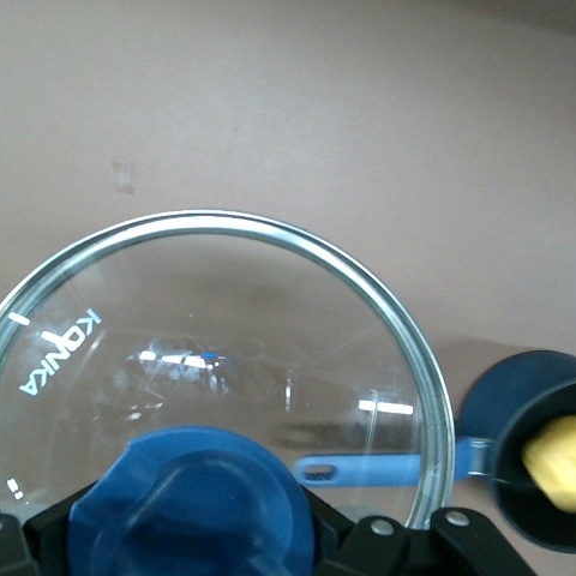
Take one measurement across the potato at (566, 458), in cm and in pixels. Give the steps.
Real size ≈ 8.5 cm
Opposite edges: (566, 417), (566, 511)
Apparent size = 511 - 417 = 94 px
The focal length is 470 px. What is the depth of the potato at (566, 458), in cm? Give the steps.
Depth = focal length · real size / apparent size = 470 · 8.5 / 94 = 42.5 cm
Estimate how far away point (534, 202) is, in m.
0.433
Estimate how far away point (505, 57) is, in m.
0.409
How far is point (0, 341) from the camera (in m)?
0.157
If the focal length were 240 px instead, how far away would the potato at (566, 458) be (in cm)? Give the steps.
Depth = focal length · real size / apparent size = 240 · 8.5 / 94 = 21.7 cm
